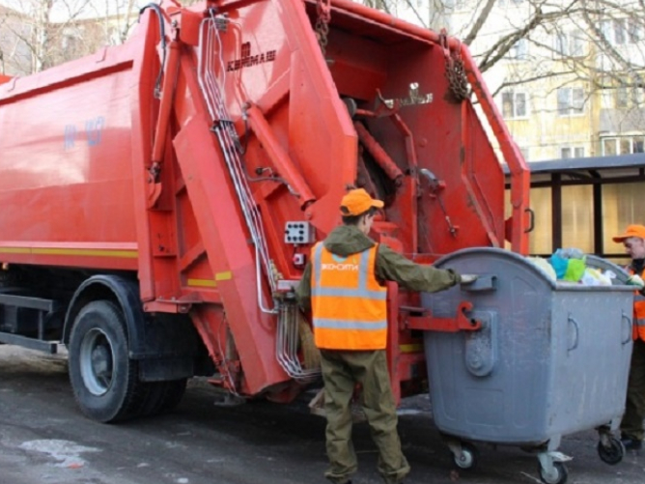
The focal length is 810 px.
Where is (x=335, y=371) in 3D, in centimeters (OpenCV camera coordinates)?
(7, 66, 413)

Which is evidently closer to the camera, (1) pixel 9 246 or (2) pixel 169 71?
(2) pixel 169 71

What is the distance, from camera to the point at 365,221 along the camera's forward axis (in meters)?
4.20

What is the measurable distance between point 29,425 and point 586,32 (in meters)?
11.6

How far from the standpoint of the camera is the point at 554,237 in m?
9.59

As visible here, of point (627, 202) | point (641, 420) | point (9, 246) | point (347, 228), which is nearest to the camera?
point (347, 228)

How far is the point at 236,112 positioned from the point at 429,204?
1.56 metres

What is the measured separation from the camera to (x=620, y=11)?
1336cm

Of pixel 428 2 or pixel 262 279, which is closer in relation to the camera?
pixel 262 279

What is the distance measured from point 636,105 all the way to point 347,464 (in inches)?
562

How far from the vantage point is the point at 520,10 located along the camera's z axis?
1471cm

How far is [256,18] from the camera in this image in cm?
499

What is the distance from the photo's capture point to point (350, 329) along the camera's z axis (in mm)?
4007

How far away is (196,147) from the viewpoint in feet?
16.5

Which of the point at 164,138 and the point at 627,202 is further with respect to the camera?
the point at 627,202

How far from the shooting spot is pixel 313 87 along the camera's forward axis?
4536 millimetres

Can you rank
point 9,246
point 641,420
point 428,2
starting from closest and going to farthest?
point 641,420, point 9,246, point 428,2

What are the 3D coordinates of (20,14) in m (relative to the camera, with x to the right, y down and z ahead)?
(-8.51, -6.43, 22.41)

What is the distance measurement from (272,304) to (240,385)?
0.59 metres

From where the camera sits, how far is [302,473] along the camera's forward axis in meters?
4.71

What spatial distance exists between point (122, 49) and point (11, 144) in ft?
6.79

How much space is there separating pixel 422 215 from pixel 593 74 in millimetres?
10253

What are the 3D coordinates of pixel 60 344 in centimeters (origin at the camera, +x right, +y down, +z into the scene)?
(-239, 93, 731)
